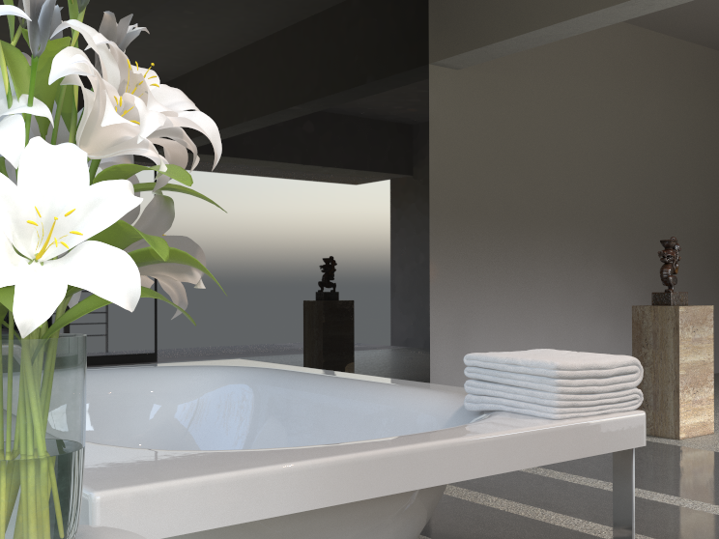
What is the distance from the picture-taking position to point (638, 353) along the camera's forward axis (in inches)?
183

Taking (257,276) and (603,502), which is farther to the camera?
(257,276)

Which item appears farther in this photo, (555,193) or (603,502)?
(555,193)

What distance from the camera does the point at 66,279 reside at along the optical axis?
2.73 feet

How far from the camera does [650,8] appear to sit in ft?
15.3

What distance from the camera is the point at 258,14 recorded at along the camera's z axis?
16.5ft

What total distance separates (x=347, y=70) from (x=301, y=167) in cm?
73

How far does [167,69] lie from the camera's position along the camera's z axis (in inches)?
184

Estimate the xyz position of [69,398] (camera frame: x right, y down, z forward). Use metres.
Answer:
(-0.33, 0.15, 0.98)

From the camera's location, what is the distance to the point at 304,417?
9.14 ft

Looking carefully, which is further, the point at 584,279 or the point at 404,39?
the point at 584,279

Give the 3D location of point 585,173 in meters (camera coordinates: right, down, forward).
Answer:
(1.79, -0.76, 6.80)

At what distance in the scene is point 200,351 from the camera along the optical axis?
4750 millimetres

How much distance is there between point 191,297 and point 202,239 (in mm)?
329

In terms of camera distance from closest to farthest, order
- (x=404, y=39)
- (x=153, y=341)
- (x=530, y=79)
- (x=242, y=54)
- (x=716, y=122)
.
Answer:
(x=153, y=341) → (x=242, y=54) → (x=404, y=39) → (x=530, y=79) → (x=716, y=122)

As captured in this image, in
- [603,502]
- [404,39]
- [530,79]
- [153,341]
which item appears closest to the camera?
[603,502]

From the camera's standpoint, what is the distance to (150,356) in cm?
457

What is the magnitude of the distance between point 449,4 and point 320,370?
3.43 m

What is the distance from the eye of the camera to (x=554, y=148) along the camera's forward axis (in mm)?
6578

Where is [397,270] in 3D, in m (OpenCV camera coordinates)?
(0.25, 0.01, 5.62)

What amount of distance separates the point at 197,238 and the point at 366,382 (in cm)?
234

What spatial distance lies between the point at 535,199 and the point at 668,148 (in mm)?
1807

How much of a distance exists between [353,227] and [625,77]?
3138mm
